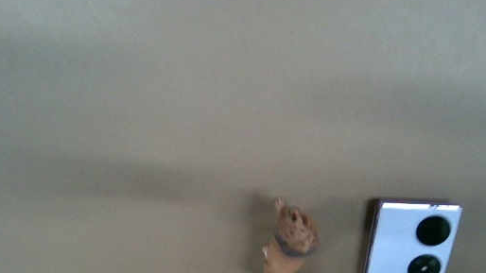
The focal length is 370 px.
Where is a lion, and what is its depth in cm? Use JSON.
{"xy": [289, 253], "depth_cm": 27.2}
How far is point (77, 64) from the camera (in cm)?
28.9
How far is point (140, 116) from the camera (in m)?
0.304
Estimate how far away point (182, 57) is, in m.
0.287
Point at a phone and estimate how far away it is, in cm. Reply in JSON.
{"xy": [413, 244], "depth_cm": 32.3}
